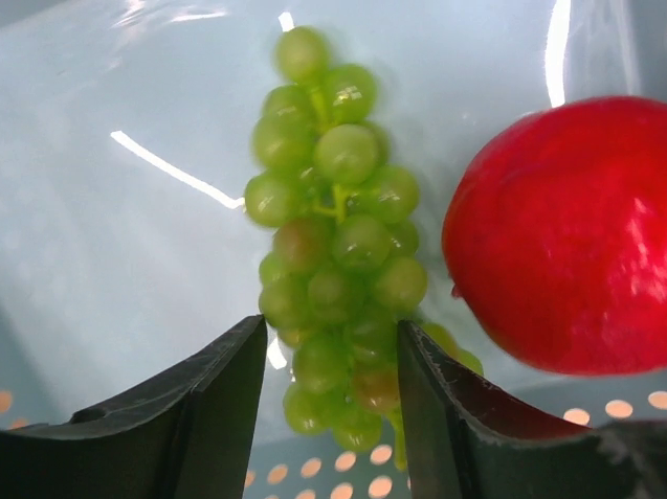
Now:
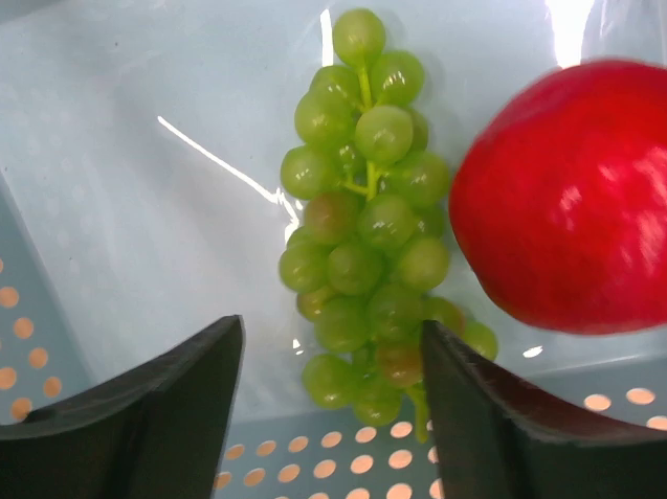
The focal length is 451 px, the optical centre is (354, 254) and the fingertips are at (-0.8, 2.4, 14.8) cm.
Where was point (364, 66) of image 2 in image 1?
[316, 85]
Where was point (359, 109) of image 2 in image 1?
[317, 129]
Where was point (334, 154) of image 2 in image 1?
[297, 178]
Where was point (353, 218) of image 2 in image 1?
[326, 243]
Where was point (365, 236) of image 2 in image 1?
[340, 260]
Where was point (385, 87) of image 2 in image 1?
[340, 102]
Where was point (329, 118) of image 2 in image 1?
[287, 142]
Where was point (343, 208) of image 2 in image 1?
[315, 234]
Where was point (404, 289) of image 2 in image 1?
[383, 311]
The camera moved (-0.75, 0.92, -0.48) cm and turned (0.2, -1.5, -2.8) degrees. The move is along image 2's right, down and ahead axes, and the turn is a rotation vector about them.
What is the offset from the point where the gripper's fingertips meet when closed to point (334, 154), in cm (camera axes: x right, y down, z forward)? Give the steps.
Same point in image 1: (297, 178)
Lens distortion: small
With the camera's turn undone = (297, 178) rotated by (-0.2, 1.5, 2.8) degrees = (313, 177)
Disparity in y = 177 - 154 = 23 px
Pixels from centre = 177 - 254 = -77 px
Depth = (focal length * move down - pixels from centre * move ahead) / disparity = (451 * 0.92 - (-77) * (-0.48)) / 23 = (414.92 - 36.96) / 23 = 377.96 / 23 = 16.4 cm
Right of the camera = (x - centre x) * depth / focal length = (334 - 354) * 16.4 / 451 = -0.7 cm
Down from the camera = (y - centre y) * depth / focal length = (154 - 254) * 16.4 / 451 = -3.6 cm
Offset = (right, down, depth) - fingertips = (-0.7, -3.6, 16.4) - (-0.8, 2.4, 14.8) = (0.1, -6.0, 1.6) cm
Is that point where the fingertips would close? no
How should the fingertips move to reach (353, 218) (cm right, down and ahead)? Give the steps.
Same point in image 1: (326, 243)
Lens distortion: small
With the camera's turn undone = (326, 243) rotated by (-0.2, 1.5, 2.8) degrees = (338, 244)
Disparity in y = 244 - 218 = 26 px
Pixels from centre = 244 - 254 = -10 px
Depth = (focal length * move down - pixels from centre * move ahead) / disparity = (451 * 0.92 - (-10) * (-0.48)) / 26 = (414.92 - 4.8) / 26 = 410.12 / 26 = 15.8 cm
Right of the camera = (x - centre x) * depth / focal length = (353 - 354) * 15.8 / 451 = 0.0 cm
Down from the camera = (y - centre y) * depth / focal length = (218 - 254) * 15.8 / 451 = -1.3 cm
Offset = (right, down, depth) - fingertips = (0.0, -1.3, 15.8) - (-0.8, 2.4, 14.8) = (0.8, -3.7, 1.0) cm
Is that point where the fingertips would close? no
